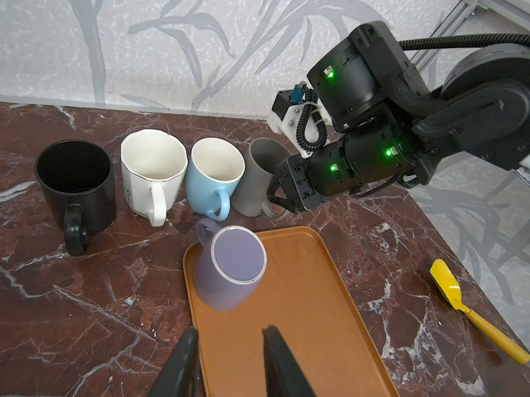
A mislabeled point sits on the white mug @ column 152, row 153 although it was supposed to mark the grey mug @ column 267, row 151. Is the mistake an offset to the left or right?
Left
If I'm looking into the lens and want the black mug @ column 75, row 178 moved next to the grey mug @ column 267, row 151, do I move it to my right or left?
Left
On a slide of this picture viewed from its printed side, which way from the black mug @ column 75, row 178 is the purple mug @ column 231, row 265, left or right?
Right
